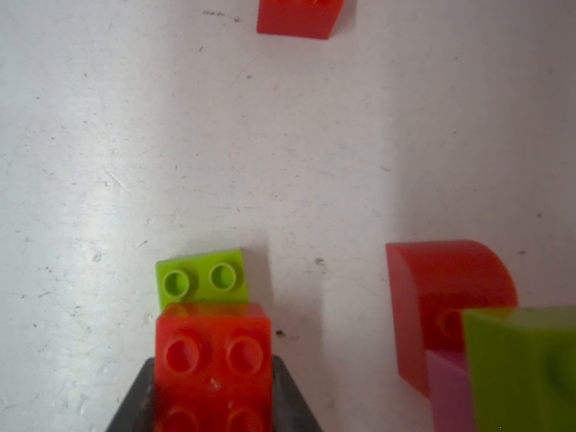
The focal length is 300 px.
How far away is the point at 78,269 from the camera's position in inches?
4.56

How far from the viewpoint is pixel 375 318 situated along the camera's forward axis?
0.136 metres

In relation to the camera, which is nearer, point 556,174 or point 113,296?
point 113,296

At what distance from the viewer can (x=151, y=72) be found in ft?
0.416

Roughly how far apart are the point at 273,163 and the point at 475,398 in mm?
93

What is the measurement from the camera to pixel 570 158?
15.4cm

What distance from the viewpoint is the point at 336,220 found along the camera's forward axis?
136 millimetres

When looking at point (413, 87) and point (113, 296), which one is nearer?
point (113, 296)

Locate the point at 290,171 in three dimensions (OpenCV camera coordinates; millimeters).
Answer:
(0, -18, 134)

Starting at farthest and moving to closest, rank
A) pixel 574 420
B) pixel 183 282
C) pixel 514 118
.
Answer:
pixel 514 118 → pixel 183 282 → pixel 574 420

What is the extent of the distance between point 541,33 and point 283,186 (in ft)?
0.418

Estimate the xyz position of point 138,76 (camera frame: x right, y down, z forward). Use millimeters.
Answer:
(-69, -60, 125)

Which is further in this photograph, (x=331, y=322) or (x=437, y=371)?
(x=331, y=322)

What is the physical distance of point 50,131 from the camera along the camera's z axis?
117 millimetres

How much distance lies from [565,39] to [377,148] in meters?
0.092

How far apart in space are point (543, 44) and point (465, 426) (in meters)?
0.149

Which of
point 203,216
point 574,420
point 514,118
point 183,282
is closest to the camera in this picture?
point 574,420

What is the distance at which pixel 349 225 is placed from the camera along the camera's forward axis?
0.137 m

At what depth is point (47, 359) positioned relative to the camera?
0.111 meters

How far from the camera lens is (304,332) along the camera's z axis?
0.131m

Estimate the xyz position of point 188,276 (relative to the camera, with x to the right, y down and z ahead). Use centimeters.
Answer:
(-3.4, 1.9, 9.8)

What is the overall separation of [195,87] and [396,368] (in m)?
0.139
